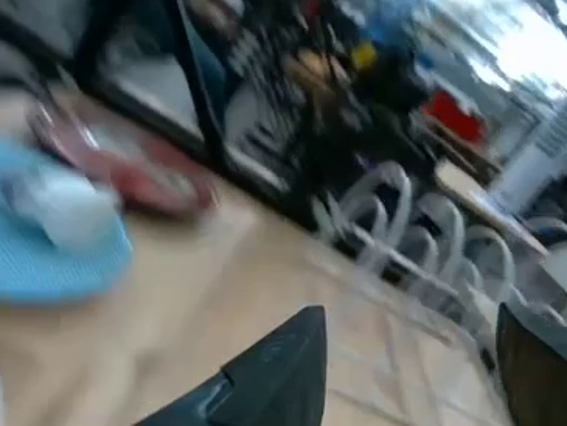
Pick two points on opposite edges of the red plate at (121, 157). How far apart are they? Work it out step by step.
Real size ≈ 23.5 cm
Edge pixels: (41, 104), (208, 210)
Size in the image = sqrt((208 - 41)^2 + (210 - 104)^2) = 198 px
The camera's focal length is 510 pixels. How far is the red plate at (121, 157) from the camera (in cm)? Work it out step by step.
Depth = focal length * real size / size in the image = 510 * 23.5 / 198 = 60.5 cm
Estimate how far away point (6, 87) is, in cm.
57.9
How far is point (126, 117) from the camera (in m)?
0.73
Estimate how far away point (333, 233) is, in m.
0.82
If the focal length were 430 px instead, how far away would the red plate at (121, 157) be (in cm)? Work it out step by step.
Depth = focal length * real size / size in the image = 430 * 23.5 / 198 = 51.0 cm
